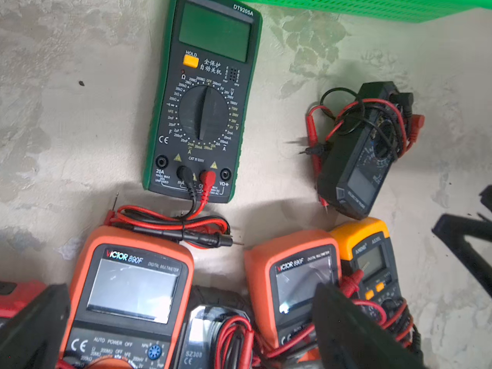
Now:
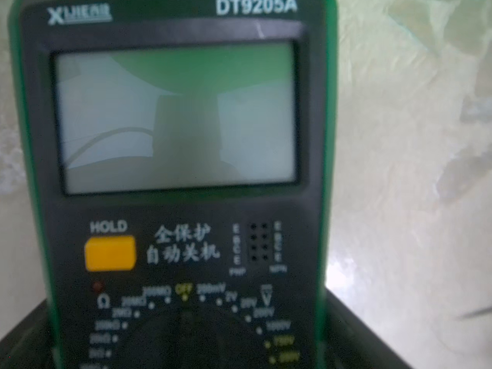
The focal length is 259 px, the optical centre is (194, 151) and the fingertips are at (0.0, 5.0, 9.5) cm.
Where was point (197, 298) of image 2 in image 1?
[212, 85]
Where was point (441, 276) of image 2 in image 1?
[279, 125]
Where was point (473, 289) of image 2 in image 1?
[290, 133]
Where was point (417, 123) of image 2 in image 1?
[276, 67]
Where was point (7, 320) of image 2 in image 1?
[109, 92]
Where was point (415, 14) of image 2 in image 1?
[278, 32]
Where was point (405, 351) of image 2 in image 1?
[266, 151]
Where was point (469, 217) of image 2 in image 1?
[289, 105]
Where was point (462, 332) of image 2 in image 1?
[285, 148]
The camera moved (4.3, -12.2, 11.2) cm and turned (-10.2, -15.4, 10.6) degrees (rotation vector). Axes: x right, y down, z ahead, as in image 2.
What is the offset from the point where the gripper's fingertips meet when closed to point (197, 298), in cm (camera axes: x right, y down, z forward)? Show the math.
Same point in image 1: (212, 85)
Lens distortion: small, but non-square pixels can throw off triangulation
Estimated depth ~ 6.1 cm
Right of the camera ~ 0.1 cm
Down from the camera ~ 3.2 cm
Offset = (right, down, depth) - fingertips = (0.1, 3.2, 6.1) - (0.0, 5.0, 9.5) = (0.1, -1.8, -3.4) cm
Between the fingers? no
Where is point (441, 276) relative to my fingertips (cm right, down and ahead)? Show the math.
Same point in image 1: (279, 125)
Lens distortion: small
With the camera's turn undone = (279, 125) rotated by (10.2, 15.4, -10.6) degrees = (359, 44)
Shift in y = 44 - 276 = -232 px
Pixels from centre = 44 - 151 = -107 px
Depth = (focal length * move down - pixels from centre * move ahead) / shift = (259 * (-12.2) - (-107) * 11.2) / (-232) = (-3159.8 - (-1198.4)) / (-232) = -1961.4 / (-232) = 8.5 cm
Right of the camera ~ 8.1 cm
Down from the camera ~ 3.8 cm
Offset = (right, down, depth) - fingertips = (8.1, 3.8, 8.5) - (0.0, 5.0, 9.5) = (8.1, -1.2, -1.0) cm
Between the fingers? no
